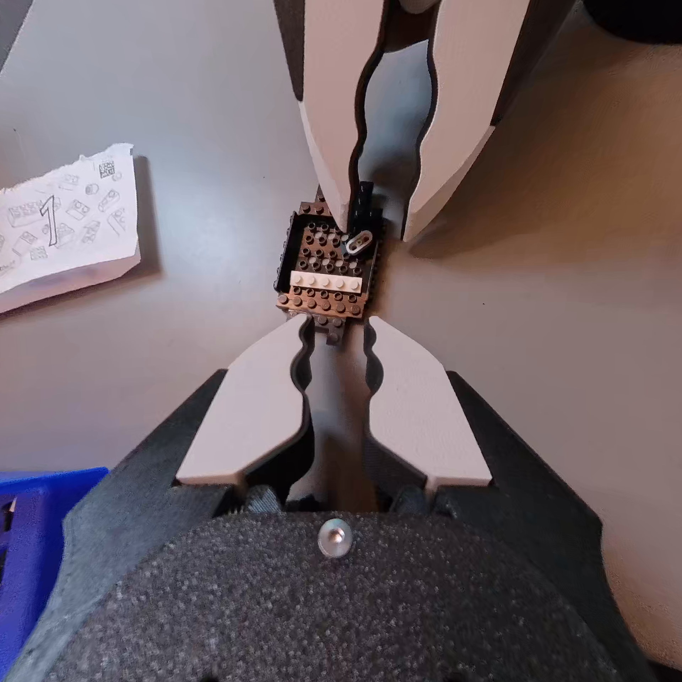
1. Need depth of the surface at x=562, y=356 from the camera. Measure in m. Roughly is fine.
Looks like 0.14m.
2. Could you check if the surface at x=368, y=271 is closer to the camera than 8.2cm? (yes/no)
No
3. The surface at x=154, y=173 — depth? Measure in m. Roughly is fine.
Roughly 0.20m from the viewpoint.
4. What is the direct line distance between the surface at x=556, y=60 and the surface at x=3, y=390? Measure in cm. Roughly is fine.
I get 39cm.
